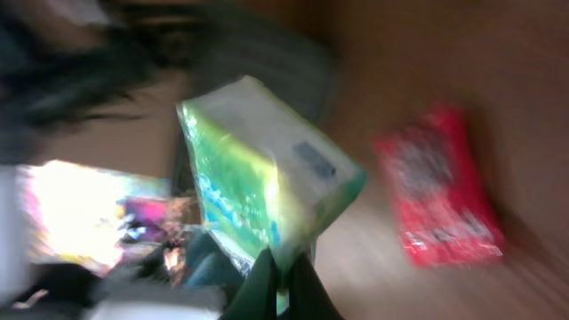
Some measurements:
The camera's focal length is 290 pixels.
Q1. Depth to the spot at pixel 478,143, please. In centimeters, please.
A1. 30.0 centimeters.

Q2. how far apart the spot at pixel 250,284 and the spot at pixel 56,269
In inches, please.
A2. 19.0 inches.

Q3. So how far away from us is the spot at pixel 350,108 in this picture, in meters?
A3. 0.521 meters.

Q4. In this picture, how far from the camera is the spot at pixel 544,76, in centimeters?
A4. 25.7 centimeters.

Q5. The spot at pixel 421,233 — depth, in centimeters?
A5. 31.7 centimeters.

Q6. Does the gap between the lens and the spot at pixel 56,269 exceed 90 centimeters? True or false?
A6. False.

